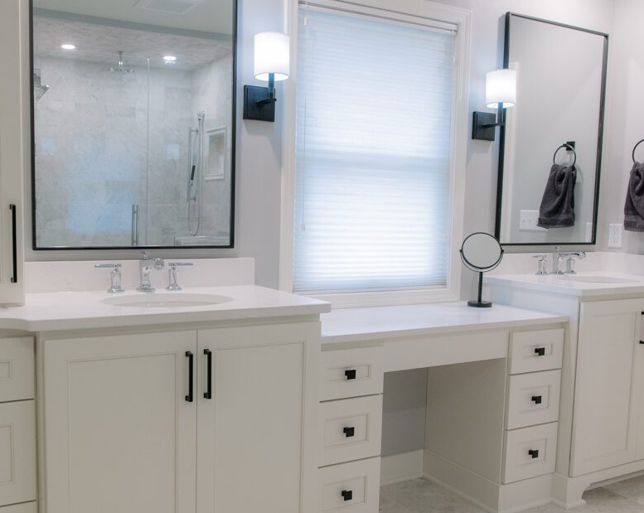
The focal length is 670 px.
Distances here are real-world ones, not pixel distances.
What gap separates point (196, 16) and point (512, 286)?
1708mm

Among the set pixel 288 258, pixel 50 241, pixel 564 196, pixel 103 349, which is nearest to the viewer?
pixel 103 349

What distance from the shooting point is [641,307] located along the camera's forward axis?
2.87 m

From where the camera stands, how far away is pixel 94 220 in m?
2.18

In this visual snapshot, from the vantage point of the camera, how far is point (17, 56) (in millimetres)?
1786

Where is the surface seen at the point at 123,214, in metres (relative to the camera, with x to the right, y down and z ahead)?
(-0.66, -0.14, 2.22)

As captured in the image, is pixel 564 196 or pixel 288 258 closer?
pixel 288 258

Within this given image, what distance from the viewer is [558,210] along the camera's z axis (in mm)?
3339

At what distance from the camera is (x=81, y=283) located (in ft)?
7.07

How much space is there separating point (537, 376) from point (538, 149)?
1.15 meters

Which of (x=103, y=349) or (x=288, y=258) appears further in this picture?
(x=288, y=258)

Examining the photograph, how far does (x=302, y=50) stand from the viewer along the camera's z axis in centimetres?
258

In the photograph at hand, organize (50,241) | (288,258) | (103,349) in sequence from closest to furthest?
(103,349)
(50,241)
(288,258)

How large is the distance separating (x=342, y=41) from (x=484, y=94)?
0.76 m

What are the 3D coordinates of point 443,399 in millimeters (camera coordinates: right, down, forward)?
(524, 623, 2924)

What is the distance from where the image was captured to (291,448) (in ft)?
6.60

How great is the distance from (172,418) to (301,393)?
0.41 meters

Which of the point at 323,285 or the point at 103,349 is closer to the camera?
the point at 103,349

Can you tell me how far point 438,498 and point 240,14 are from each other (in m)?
2.05

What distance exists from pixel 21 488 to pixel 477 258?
198cm

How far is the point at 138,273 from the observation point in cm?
225

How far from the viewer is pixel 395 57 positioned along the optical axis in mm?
2819

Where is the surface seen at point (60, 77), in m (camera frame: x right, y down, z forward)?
(-0.82, -0.56, 2.09)
